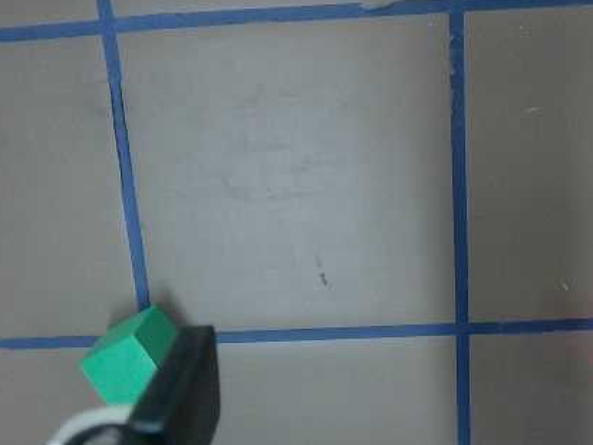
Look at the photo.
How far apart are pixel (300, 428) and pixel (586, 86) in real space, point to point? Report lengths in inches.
~13.3 in
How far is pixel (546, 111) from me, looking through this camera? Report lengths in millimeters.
~445 mm
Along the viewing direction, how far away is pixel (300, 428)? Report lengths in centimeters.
~54.5 cm
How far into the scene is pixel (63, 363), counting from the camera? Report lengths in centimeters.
~55.5 cm
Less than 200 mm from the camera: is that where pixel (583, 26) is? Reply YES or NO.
NO
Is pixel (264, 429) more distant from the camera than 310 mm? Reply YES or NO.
YES
